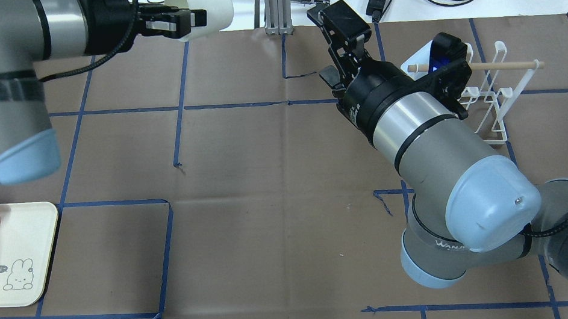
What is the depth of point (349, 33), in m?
0.43
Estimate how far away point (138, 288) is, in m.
0.82
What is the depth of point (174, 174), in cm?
91.8
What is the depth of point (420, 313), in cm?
77.2
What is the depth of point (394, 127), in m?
0.40
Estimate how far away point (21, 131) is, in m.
0.43
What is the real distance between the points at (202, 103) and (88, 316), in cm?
52.4
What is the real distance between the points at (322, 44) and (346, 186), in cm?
39.7
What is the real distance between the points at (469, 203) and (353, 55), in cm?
20.5
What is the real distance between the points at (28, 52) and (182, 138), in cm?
51.9
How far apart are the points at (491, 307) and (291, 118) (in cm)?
56.2
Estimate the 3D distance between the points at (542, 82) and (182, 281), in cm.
91.1
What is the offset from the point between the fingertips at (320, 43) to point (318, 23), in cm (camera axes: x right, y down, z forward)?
-0.8, -0.1, -5.5
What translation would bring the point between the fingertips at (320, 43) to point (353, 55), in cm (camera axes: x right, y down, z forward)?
2.6, 4.7, -9.0
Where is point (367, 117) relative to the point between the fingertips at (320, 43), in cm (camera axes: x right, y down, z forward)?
3.8, 11.7, -10.9
